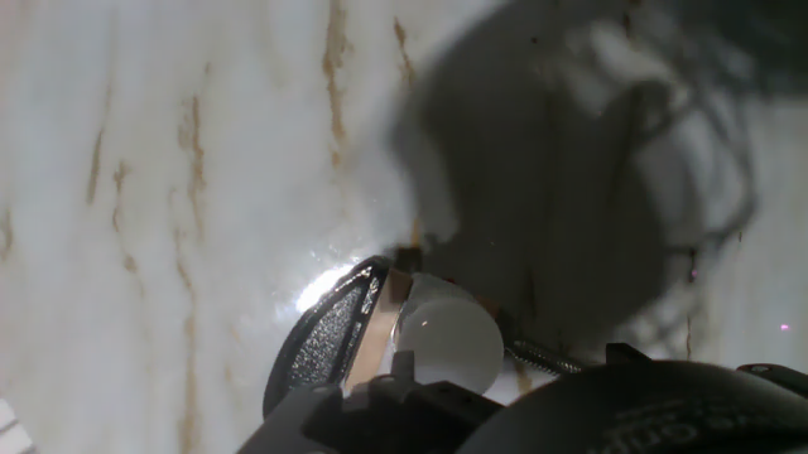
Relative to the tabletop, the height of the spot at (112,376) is 0 centimeters.
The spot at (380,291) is 2 centimeters above the tabletop.
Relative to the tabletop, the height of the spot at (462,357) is 11 centimeters.
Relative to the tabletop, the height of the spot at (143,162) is 0 centimeters.
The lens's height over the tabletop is 36 centimeters.
